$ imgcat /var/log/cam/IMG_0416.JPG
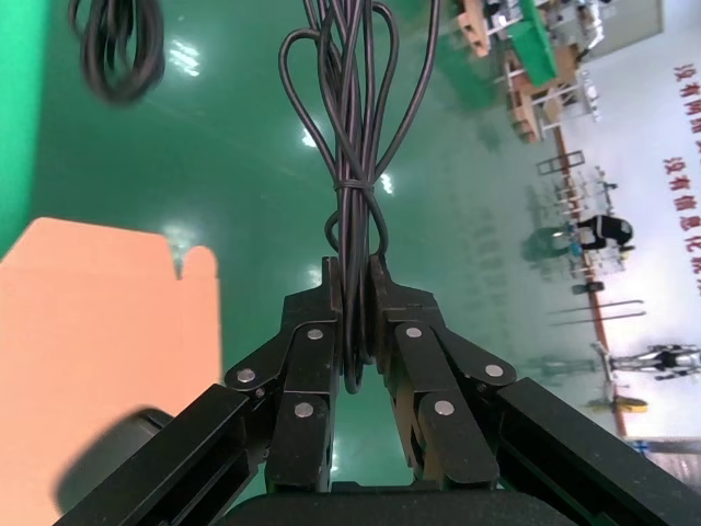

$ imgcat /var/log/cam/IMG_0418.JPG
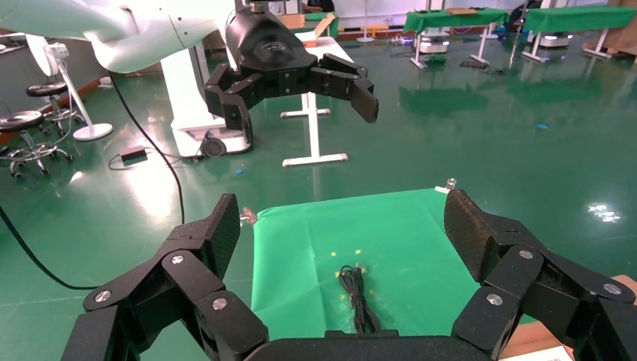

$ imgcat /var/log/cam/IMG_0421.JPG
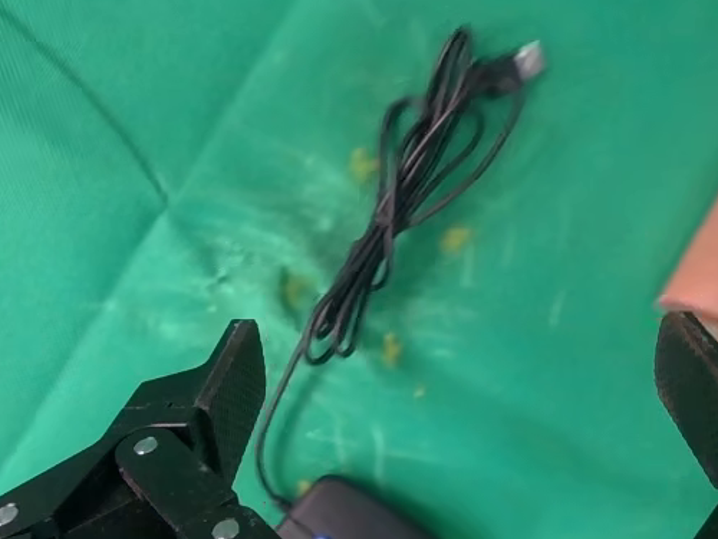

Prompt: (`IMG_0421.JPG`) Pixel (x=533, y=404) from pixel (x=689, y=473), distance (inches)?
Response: 5.5

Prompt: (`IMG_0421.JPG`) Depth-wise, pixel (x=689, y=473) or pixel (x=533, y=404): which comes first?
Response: pixel (x=533, y=404)

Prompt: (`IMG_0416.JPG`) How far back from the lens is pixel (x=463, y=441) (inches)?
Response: 3.1

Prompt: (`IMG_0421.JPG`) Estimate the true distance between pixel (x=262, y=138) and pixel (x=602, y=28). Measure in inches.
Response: 6.5

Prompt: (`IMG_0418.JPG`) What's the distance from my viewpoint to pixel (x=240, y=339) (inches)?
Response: 2.8

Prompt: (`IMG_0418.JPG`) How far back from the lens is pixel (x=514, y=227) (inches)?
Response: 4.6

